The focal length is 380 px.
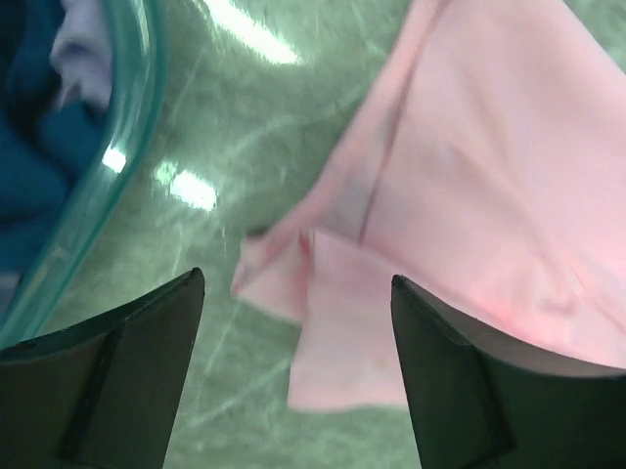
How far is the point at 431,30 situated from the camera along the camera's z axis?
0.665 ft

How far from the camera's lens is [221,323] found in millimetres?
256

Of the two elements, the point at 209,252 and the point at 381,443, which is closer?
the point at 209,252

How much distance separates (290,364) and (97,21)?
0.23m

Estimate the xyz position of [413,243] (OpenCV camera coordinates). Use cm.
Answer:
(6.6, 0.4, 24.7)

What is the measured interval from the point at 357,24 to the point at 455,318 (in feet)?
0.54

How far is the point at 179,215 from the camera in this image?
0.23 meters

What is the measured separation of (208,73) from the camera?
201 mm

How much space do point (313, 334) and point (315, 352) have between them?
1.9 centimetres

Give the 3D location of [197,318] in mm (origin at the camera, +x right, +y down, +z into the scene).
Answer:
(-43, 30, 143)

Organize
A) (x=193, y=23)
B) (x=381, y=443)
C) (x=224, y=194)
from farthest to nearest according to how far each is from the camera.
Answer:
(x=381, y=443), (x=224, y=194), (x=193, y=23)

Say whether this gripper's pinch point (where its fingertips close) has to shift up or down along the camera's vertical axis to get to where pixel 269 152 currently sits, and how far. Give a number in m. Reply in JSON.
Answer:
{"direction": "up", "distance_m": 0.066}

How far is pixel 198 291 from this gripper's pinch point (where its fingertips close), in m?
0.04

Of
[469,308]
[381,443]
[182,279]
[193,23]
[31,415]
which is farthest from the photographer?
[381,443]

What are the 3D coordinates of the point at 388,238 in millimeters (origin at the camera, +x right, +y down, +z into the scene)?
(49, 1, 245)

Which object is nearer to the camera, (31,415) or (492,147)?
(31,415)

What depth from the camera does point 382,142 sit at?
0.22 m

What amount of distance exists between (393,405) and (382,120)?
0.21 meters

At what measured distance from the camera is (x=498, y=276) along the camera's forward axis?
25.5 cm

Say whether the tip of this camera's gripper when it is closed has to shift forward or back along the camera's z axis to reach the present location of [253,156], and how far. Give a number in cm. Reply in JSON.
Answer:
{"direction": "forward", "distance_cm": 6.9}

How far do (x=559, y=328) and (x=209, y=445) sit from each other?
10.86 inches

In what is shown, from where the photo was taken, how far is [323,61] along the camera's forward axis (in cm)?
20.4

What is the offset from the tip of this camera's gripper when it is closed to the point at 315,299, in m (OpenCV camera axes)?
(0.008, 0.022, 0.091)

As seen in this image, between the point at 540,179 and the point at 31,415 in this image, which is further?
the point at 540,179

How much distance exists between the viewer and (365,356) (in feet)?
0.91

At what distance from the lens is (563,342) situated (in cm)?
27.8

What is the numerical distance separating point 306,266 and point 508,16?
7.00 inches
